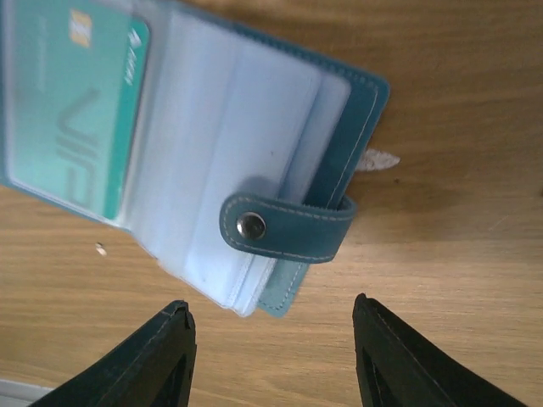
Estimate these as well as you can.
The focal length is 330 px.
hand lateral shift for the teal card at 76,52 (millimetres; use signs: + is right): -76
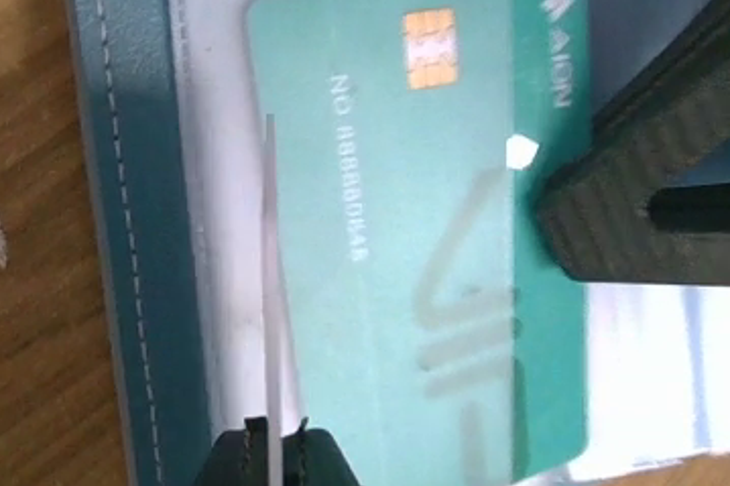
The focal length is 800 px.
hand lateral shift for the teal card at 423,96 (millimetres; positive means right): +21
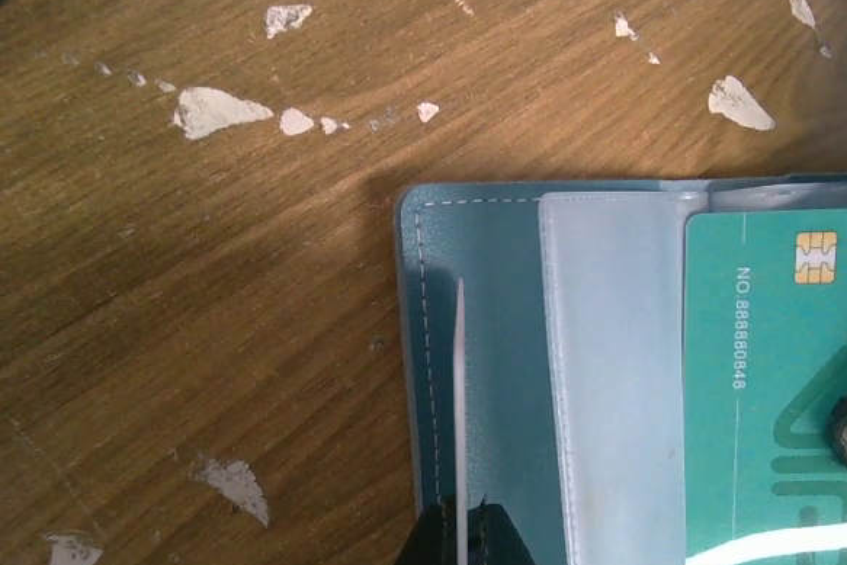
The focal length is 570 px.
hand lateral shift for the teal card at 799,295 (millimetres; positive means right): +73
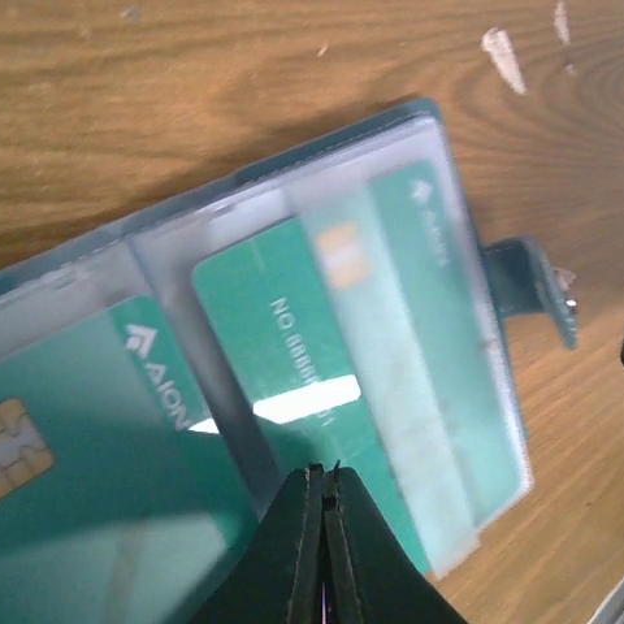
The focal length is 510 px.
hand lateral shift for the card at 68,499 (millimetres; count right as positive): -35
